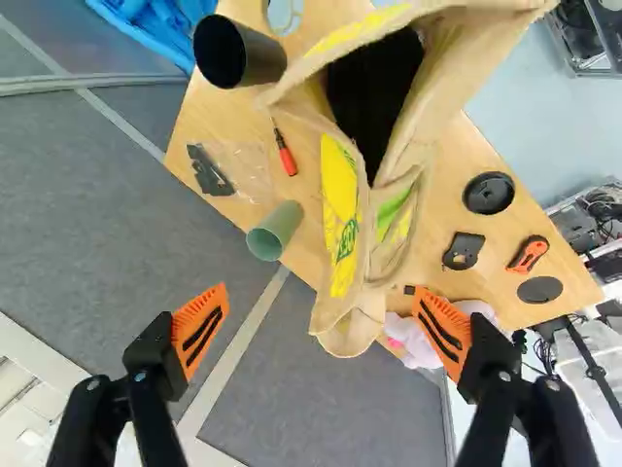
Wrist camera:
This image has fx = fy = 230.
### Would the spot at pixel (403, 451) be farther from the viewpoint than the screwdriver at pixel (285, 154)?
Yes.

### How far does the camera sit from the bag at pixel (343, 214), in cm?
45.4 centimetres from the camera.

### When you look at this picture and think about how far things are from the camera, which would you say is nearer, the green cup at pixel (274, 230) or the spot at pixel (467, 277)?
The green cup at pixel (274, 230) is nearer the lens.

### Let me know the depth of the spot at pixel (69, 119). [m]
Around 0.615 metres.

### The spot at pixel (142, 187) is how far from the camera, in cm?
About 64.7 centimetres.

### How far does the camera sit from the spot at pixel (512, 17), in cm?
14.5 centimetres.

